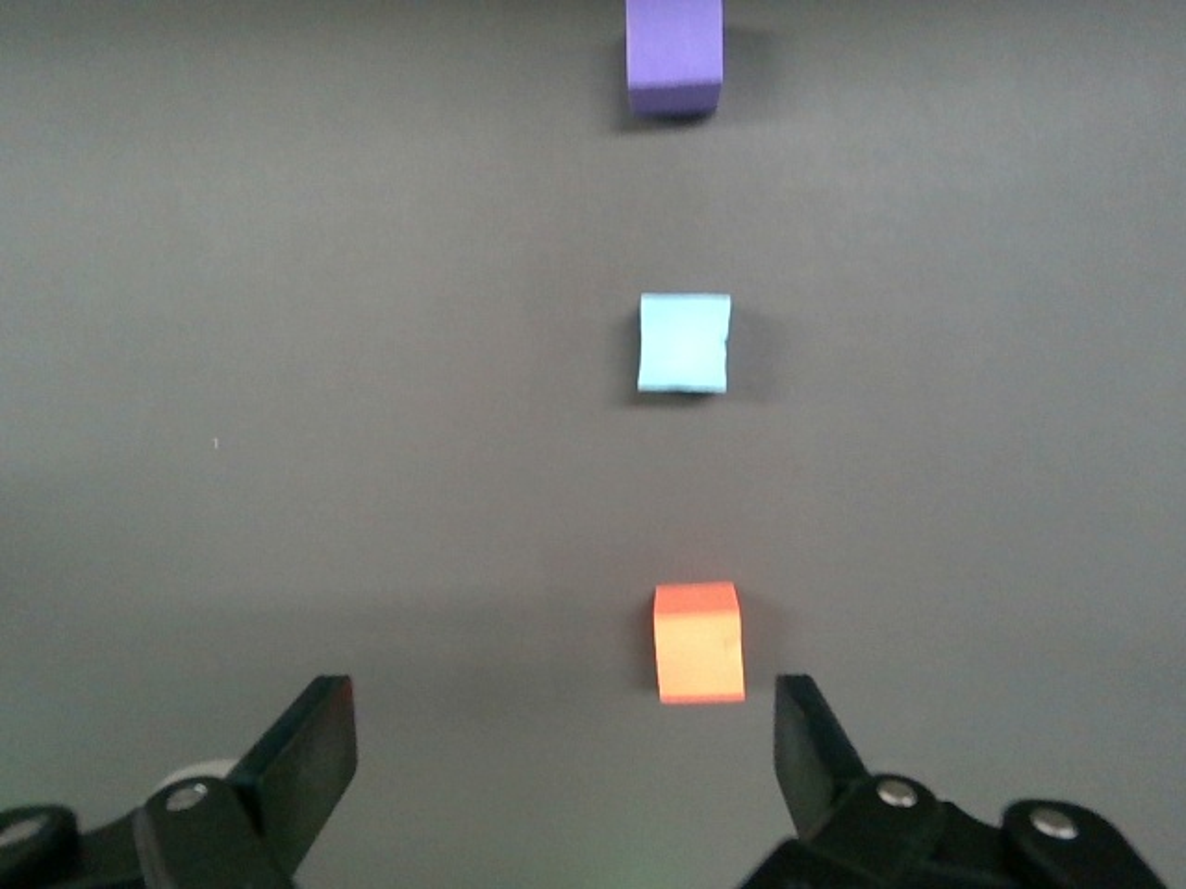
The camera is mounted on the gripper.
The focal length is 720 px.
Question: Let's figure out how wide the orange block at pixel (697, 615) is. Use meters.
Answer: About 0.059 m, judging by the image.

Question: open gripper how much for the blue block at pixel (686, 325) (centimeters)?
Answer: Looks like 5.6 cm.

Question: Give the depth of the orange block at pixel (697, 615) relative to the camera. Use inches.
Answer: I'd estimate 20.0 in.

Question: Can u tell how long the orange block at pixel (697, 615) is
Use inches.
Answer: That's around 3.4 in.

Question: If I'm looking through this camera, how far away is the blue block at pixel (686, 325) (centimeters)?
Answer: About 48.3 cm.

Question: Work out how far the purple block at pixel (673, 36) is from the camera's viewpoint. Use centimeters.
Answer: 45.6 cm from the camera.

